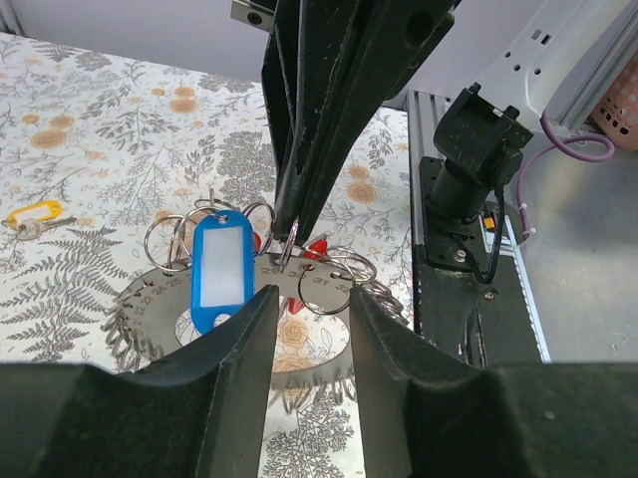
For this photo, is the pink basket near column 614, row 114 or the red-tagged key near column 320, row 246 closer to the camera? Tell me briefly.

The red-tagged key, it seems.

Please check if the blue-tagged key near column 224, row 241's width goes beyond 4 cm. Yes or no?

No

